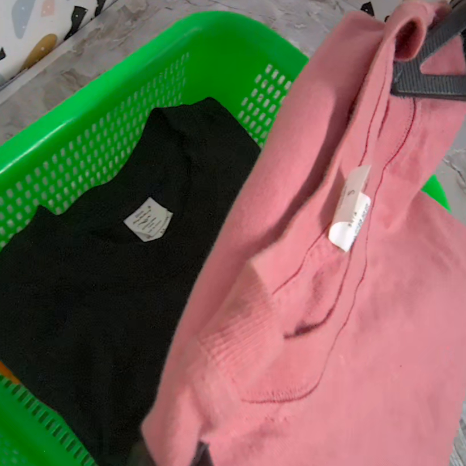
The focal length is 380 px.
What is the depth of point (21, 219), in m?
0.254
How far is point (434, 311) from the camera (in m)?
0.227
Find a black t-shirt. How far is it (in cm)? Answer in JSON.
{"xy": [110, 270], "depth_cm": 25.7}
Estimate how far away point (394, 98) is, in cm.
20.2
